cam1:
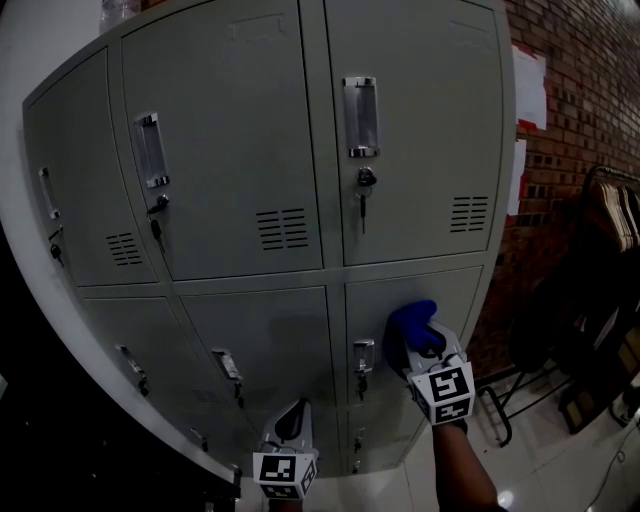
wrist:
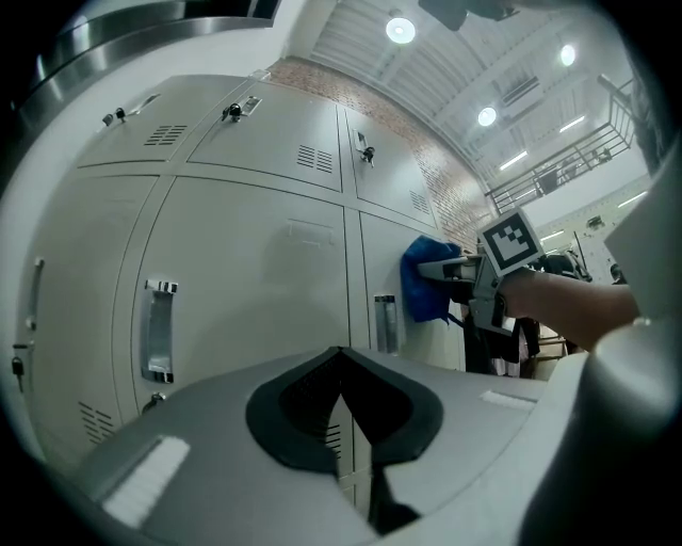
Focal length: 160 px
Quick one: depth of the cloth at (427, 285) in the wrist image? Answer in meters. 0.250 m
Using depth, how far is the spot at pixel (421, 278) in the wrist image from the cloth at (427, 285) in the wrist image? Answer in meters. 0.015 m
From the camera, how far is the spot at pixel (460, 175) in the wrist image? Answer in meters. 2.980 m
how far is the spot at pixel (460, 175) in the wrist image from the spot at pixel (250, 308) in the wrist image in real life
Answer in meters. 4.687 m
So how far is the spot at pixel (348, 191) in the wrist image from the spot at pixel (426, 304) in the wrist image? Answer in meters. 0.241 m
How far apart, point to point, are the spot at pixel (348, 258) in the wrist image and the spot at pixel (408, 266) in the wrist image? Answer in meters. 0.111 m
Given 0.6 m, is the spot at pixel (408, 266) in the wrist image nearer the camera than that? yes
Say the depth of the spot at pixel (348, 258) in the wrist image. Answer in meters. 0.236 m
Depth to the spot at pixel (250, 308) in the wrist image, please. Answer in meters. 0.161 m
